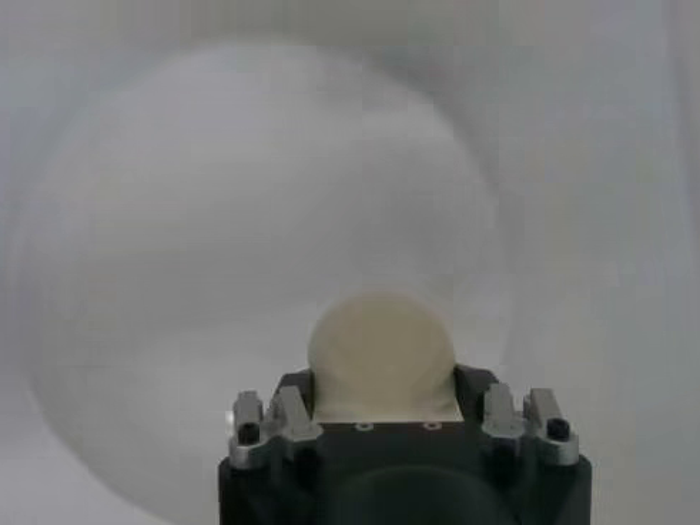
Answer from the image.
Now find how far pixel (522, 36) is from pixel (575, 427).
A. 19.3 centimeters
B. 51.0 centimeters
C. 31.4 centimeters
C
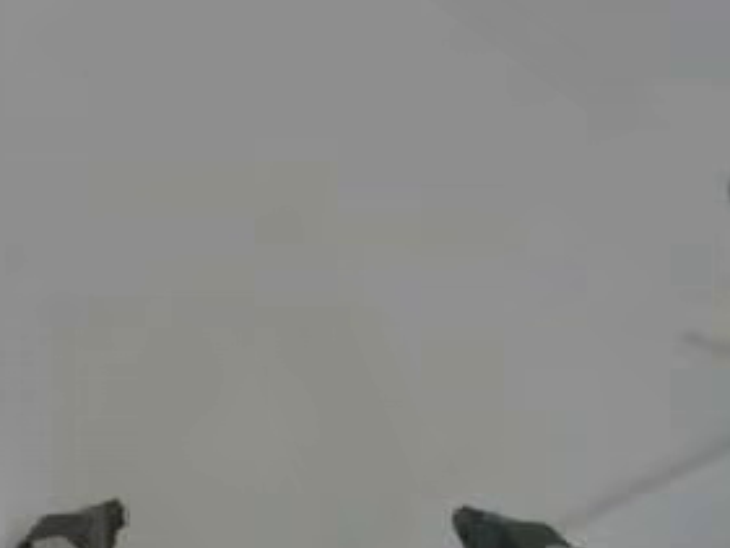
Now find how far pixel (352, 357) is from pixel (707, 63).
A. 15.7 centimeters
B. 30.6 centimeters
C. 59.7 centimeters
B
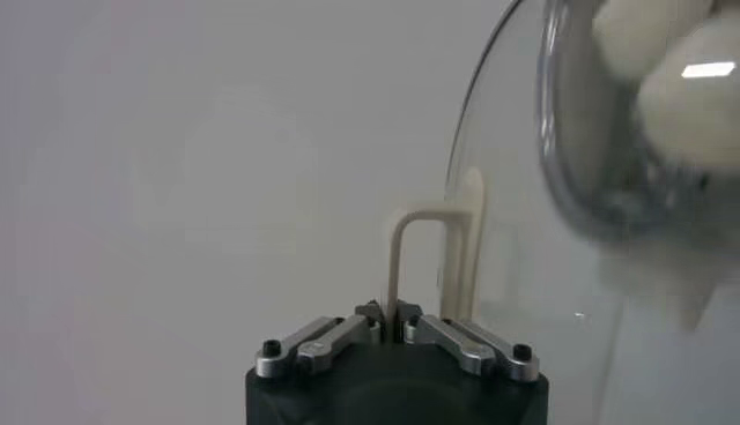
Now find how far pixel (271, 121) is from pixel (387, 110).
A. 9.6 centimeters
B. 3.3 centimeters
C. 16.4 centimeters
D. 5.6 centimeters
C
